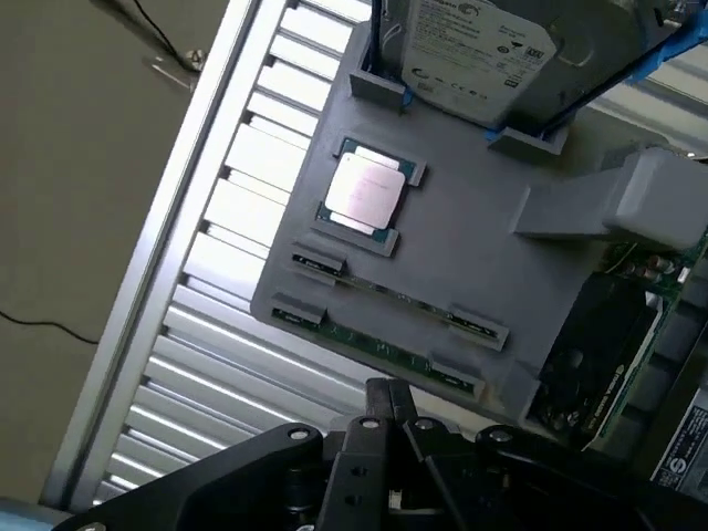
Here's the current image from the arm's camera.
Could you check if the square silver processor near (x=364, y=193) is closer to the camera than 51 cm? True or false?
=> True.
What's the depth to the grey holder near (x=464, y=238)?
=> ~28 cm.
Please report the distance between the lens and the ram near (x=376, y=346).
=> ~28 cm.
